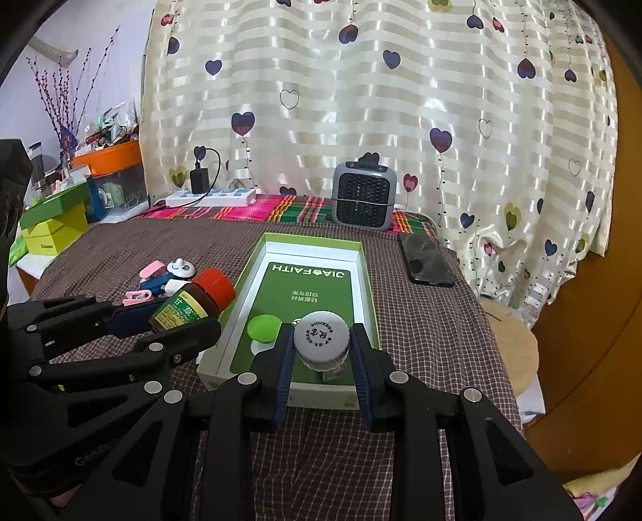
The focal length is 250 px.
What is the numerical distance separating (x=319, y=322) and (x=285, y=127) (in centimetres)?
55.4

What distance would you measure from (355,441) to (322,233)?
0.354m

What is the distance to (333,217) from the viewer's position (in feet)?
1.524

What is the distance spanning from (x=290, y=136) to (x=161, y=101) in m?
0.421

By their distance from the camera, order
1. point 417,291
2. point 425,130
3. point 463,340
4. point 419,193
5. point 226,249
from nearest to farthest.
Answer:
point 463,340
point 417,291
point 226,249
point 425,130
point 419,193

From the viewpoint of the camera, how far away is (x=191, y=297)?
12.7 cm

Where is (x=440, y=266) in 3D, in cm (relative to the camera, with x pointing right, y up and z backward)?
(19.3, 0.4, -36.1)

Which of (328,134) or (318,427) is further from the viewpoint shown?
(328,134)

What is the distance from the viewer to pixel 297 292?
30.0cm

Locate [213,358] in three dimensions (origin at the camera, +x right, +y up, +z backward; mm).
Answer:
(-95, -80, -198)

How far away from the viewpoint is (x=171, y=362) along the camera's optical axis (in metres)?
0.092

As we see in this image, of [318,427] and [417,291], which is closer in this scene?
[318,427]

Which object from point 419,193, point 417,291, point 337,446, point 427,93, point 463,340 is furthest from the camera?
point 419,193

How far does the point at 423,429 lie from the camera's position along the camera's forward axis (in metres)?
0.050

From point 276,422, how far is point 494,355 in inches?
10.23

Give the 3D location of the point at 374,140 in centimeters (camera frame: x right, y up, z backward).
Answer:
(12.8, 29.9, -51.0)

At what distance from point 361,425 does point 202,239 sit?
39.2cm

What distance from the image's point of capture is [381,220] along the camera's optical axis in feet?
1.440

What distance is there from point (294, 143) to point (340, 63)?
0.803ft

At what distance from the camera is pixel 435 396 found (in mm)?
64

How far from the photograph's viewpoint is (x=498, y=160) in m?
0.455

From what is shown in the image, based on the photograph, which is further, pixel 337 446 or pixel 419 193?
pixel 419 193

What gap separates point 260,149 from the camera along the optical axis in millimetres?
563
